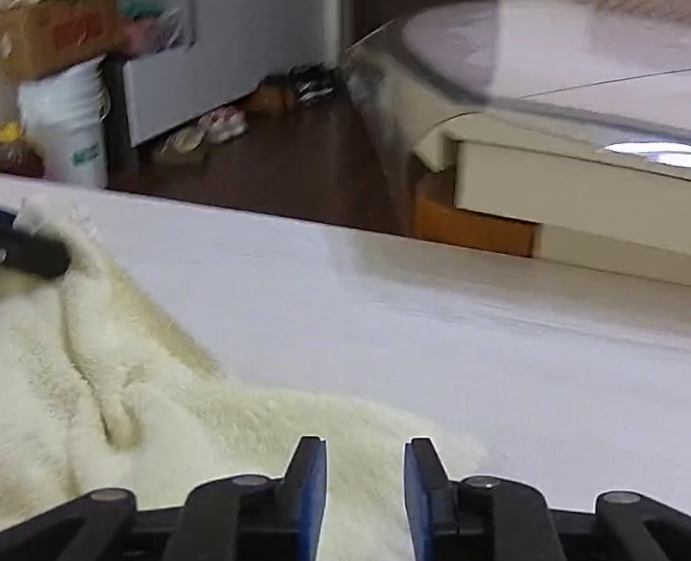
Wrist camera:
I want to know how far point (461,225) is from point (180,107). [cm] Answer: ~226.9 centimeters.
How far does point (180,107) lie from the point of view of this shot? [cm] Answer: ~242.0 centimeters.
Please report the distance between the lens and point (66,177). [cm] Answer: ~201.6 centimeters.
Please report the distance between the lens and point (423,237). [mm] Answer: ~398 millimeters.
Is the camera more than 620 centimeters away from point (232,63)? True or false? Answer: False.
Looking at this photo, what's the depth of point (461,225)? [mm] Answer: ~373 millimeters.
